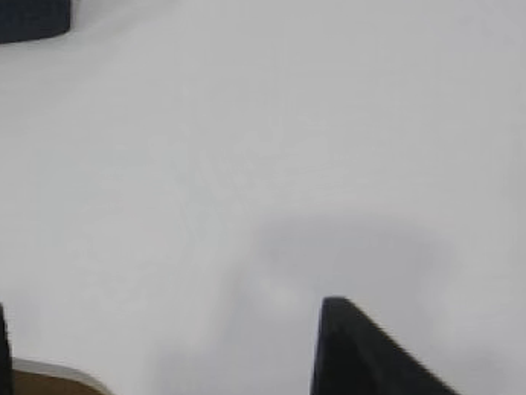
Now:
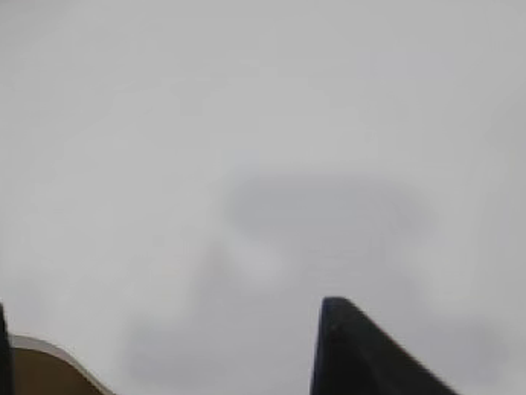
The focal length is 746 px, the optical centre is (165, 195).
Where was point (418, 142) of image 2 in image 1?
[434, 196]
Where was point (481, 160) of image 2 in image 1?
[492, 215]
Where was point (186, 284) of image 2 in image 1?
[214, 321]
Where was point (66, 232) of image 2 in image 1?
[103, 269]
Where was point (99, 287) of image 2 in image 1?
[133, 321]
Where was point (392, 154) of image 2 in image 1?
[409, 207]
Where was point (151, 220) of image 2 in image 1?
[182, 260]
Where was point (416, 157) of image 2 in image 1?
[432, 210]
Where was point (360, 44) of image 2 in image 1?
[381, 103]
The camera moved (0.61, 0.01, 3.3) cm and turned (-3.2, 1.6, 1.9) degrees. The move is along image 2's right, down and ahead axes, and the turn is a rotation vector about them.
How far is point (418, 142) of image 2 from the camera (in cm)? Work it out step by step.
Match in image 1: (434, 196)
Lens distortion: small
Corrected for the turn = (434, 196) rotated by (3.2, -1.6, -1.9) degrees = (410, 146)
Disparity in x = 410 - 418 = -8 px, too small to triangulate
Depth: about 42.1 cm
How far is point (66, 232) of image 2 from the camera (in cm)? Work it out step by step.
Match in image 1: (103, 269)
Lens distortion: small
Corrected for the turn = (103, 269) rotated by (3.2, -1.6, -1.9) degrees = (84, 230)
Disparity in x = 84 - 66 = 18 px
Pixels from centre = 84 - 165 = -81 px
Depth = (focal length * move right - pixels from centre * move ahead) / disparity = (746 * 0.61 - (-81) * 3.3) / 18 = (455.06 - (-267.3)) / 18 = 722.36 / 18 = 40.1 cm
